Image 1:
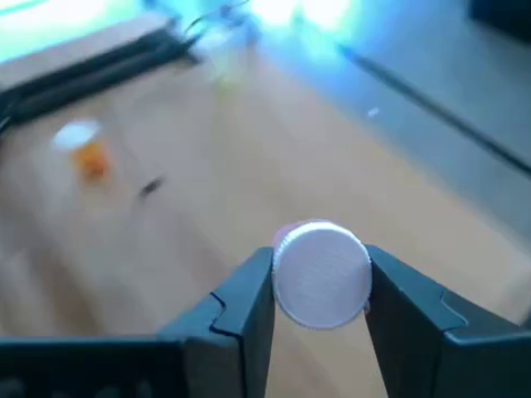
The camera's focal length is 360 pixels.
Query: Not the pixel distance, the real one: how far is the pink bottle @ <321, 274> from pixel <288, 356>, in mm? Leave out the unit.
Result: 322
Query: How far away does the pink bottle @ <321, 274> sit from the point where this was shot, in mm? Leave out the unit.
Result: 93
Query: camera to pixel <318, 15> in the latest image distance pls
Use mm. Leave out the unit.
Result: 2434
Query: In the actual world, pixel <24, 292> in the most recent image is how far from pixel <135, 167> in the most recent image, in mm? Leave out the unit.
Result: 206
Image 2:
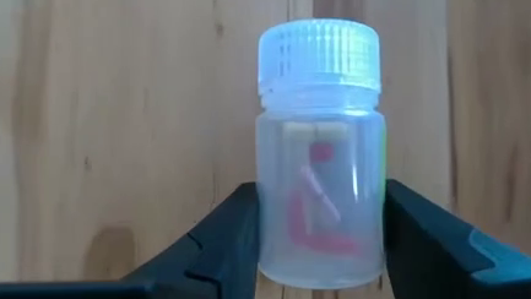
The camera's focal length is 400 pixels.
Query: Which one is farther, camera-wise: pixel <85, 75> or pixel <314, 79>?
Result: pixel <85, 75>
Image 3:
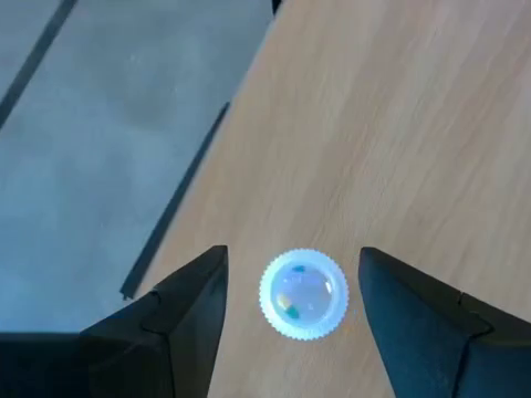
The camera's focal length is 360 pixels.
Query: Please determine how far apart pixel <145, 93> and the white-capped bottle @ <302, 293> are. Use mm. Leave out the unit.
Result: 1103
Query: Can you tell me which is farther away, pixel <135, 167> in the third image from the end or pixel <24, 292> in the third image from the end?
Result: pixel <135, 167> in the third image from the end
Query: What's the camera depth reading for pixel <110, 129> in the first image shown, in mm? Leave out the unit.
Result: 576
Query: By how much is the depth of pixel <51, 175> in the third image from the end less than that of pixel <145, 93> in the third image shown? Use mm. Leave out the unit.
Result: 613
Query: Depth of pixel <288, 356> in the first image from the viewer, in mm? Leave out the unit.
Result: 379
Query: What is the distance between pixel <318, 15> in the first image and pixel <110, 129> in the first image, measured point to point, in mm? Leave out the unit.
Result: 2265
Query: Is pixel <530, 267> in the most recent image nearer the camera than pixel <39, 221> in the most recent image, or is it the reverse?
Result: pixel <530, 267> in the most recent image
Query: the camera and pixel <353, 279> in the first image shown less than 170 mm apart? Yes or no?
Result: Yes.
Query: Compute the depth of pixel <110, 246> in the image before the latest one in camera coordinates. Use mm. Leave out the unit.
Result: 132
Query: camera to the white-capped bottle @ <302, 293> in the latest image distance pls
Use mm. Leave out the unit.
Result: 182
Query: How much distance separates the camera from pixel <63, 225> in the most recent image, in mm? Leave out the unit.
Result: 1085
